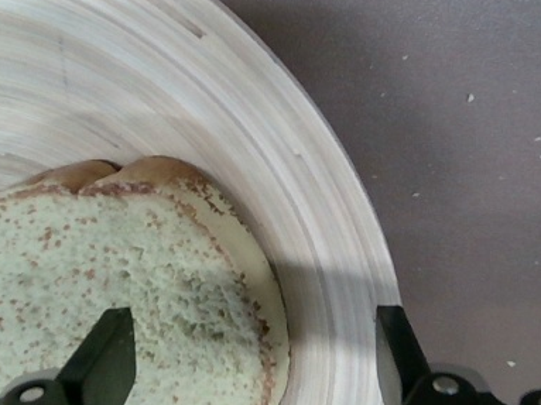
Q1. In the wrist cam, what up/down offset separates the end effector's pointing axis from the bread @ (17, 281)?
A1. 0.8cm up.

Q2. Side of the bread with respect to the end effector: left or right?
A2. Left.

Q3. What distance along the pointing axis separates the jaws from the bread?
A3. About 1.4cm.

